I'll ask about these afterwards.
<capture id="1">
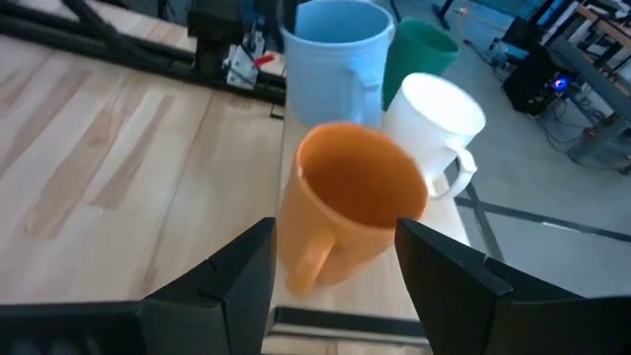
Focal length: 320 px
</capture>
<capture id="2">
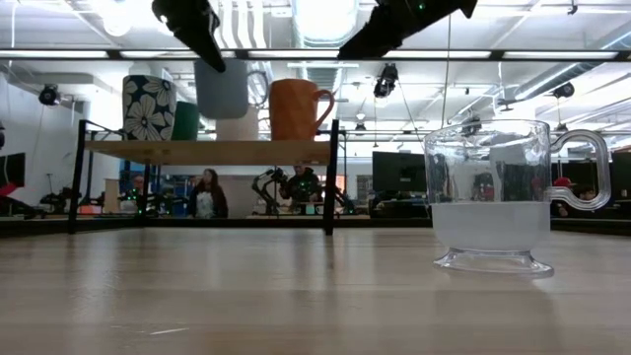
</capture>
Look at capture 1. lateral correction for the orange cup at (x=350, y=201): right 1.8 cm
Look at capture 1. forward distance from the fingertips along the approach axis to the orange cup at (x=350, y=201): 13.1 cm
